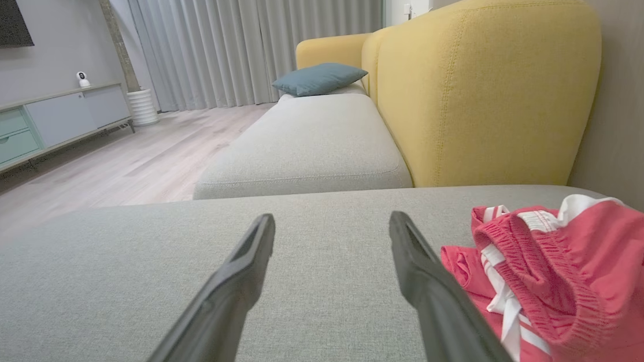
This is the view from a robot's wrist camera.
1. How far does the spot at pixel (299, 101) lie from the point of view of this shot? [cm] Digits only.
147
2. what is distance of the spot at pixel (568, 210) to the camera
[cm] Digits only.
24
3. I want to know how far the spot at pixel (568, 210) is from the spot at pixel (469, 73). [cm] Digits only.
36
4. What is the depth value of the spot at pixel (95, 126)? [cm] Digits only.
249
